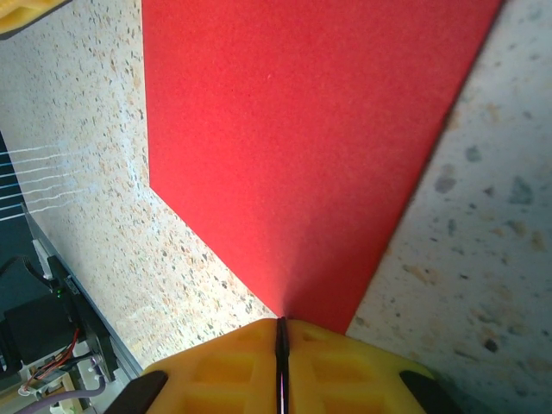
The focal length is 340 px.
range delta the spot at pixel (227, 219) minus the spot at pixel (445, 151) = 5 centimeters.
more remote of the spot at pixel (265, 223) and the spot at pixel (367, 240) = The spot at pixel (265, 223).
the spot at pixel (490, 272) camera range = 5 centimeters.
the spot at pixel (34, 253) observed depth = 63 centimeters.
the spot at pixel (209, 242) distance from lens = 11 centimeters.
